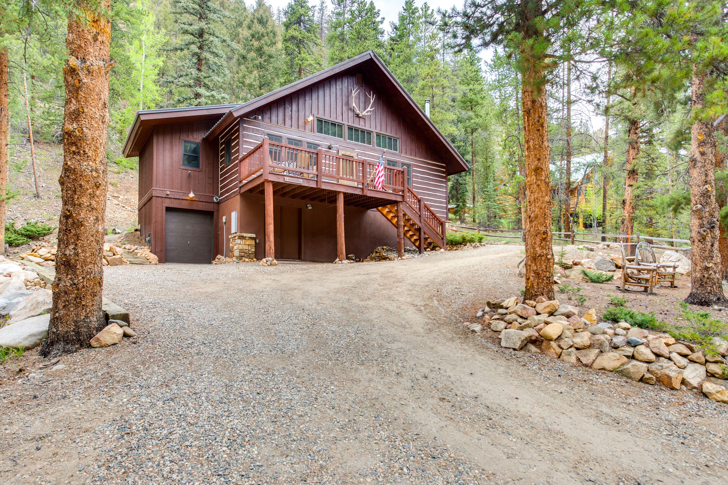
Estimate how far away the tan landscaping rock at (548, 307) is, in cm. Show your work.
Edge pixels: (535, 309), (559, 306)
Real size ≈ 32.2 cm
Size in pixels = √((559 - 535)² + (309 - 306)²) = 24 px
Focal length ≈ 360 px
Depth = focal length · real size / size in pixels = 360 · 32.2 / 24 = 483.0 cm
